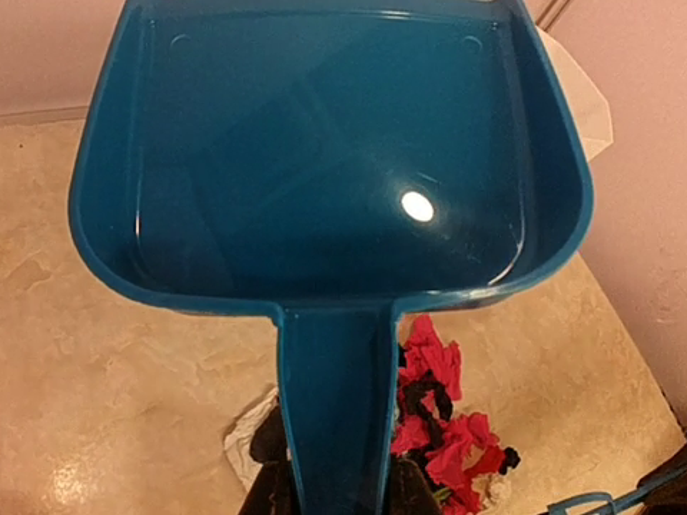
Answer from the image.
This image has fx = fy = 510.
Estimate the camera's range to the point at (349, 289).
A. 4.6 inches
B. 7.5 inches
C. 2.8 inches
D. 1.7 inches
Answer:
A
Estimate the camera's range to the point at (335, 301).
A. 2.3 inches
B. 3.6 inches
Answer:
B
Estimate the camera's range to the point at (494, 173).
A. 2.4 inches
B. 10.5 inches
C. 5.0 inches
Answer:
C
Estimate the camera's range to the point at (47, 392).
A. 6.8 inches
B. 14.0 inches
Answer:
B
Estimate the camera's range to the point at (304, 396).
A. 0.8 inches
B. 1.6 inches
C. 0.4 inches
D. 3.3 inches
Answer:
D
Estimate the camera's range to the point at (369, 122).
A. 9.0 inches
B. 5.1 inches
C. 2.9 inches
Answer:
B
